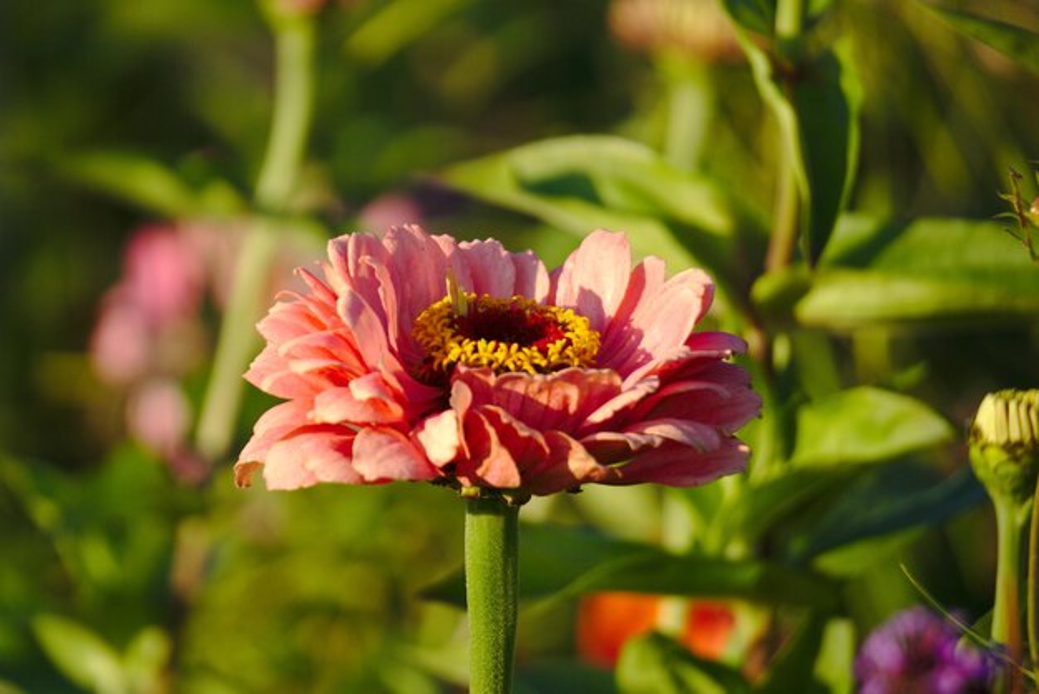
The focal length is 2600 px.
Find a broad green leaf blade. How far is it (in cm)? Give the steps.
Location: (623, 200)
Opposite edges: (440, 173), (762, 243)
Size in the image = √((762 - 440)² + (243 - 173)²) = 330 px
Real size ≈ 5.7 cm
Depth = focal length · real size / size in the image = 2600 · 5.7 / 330 = 44.9 cm
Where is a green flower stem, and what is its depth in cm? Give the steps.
Location: (263, 229)
Opposite edges: (209, 459), (309, 17)
Size in the image = √((309 - 209)² + (459 - 17)²) = 453 px
Real size ≈ 10.1 cm
Depth = focal length · real size / size in the image = 2600 · 10.1 / 453 = 58.0 cm
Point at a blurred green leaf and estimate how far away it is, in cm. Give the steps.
Location: (643, 573)
Opposite edges: (427, 590), (835, 586)
Size in the image = √((835 - 427)² + (590 - 586)²) = 408 px
Real size ≈ 6.7 cm
Depth = focal length · real size / size in the image = 2600 · 6.7 / 408 = 42.7 cm
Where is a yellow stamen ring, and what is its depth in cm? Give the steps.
Location: (498, 351)
Opposite edges: (412, 332), (598, 341)
Size in the image = √((598 - 412)² + (341 - 332)²) = 186 px
Real size ≈ 2.5 cm
Depth = focal length · real size / size in the image = 2600 · 2.5 / 186 = 34.9 cm
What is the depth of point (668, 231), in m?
0.43
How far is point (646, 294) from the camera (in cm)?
36.1
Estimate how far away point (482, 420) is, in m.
0.33
